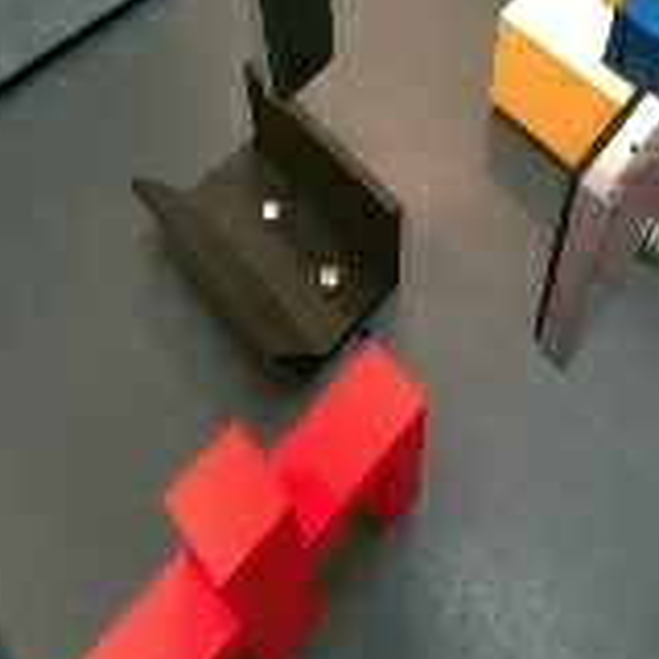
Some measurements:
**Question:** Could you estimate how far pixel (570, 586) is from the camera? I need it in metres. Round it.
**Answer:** Estimated at 0.28 m.

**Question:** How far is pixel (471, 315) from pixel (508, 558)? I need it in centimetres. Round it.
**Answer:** About 10 cm.

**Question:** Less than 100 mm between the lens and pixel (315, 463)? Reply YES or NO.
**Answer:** NO.

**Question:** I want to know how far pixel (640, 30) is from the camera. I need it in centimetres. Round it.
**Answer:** About 32 cm.

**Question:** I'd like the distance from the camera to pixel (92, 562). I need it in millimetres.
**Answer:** Pixel (92, 562) sits about 307 mm away.

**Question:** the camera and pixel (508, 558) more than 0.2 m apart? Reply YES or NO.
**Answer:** YES.

